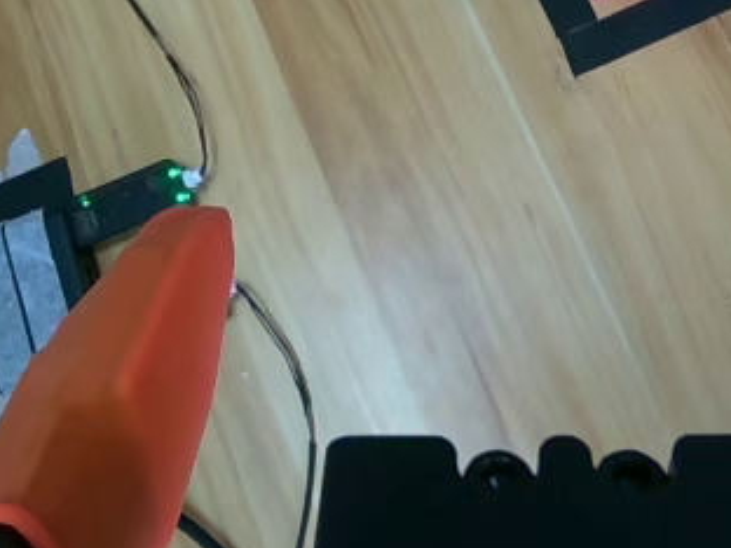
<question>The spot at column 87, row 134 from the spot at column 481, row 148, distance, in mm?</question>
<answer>183</answer>
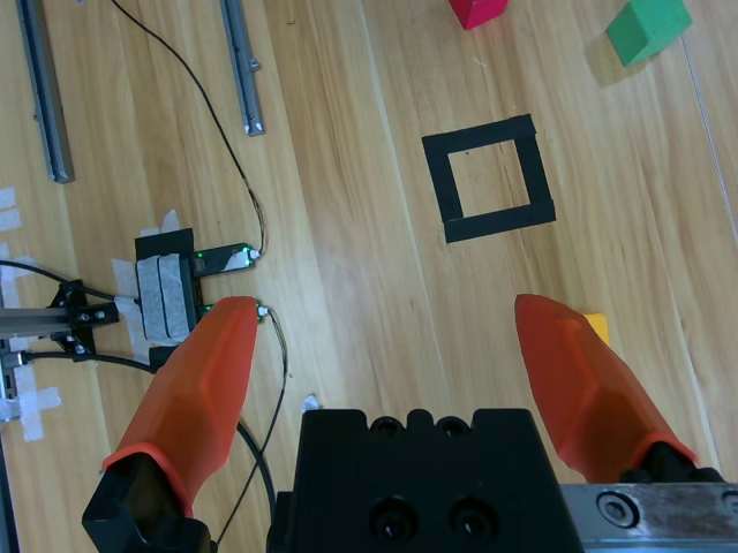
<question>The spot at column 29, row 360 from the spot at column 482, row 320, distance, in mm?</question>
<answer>422</answer>
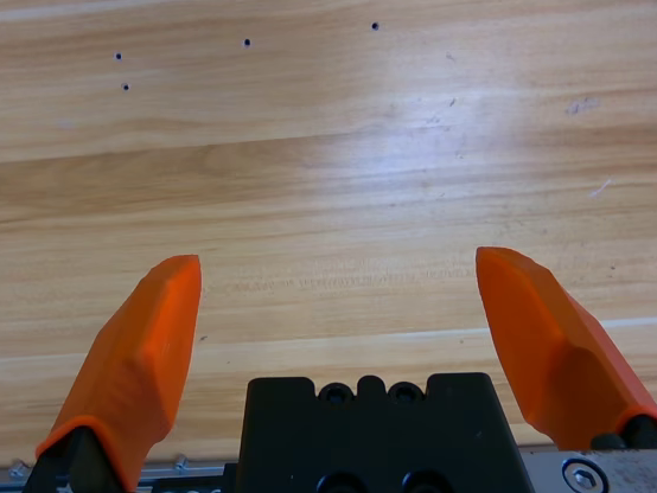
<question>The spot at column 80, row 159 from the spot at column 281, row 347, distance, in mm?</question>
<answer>177</answer>
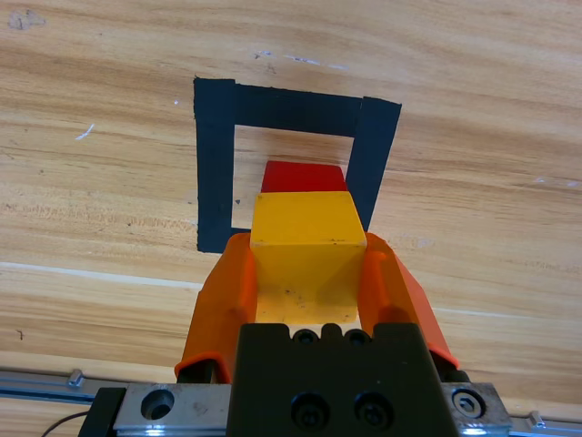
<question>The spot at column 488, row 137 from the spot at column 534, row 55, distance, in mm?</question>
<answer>40</answer>
